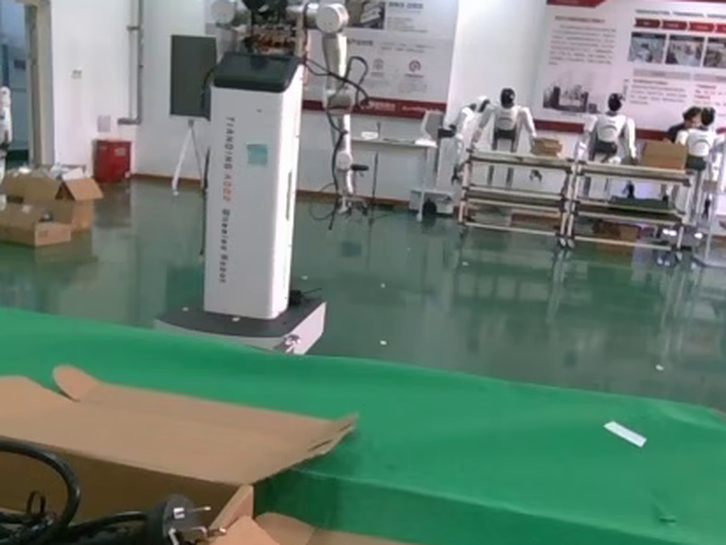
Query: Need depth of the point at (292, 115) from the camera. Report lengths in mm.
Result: 2545 millimeters
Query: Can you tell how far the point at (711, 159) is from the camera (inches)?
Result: 221.3 inches
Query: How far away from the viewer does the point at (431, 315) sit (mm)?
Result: 3786 millimeters
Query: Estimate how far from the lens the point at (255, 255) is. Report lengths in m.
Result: 2.585 meters
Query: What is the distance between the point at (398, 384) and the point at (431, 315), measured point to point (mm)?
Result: 3068 millimeters
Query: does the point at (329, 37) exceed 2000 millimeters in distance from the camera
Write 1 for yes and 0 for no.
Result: 1
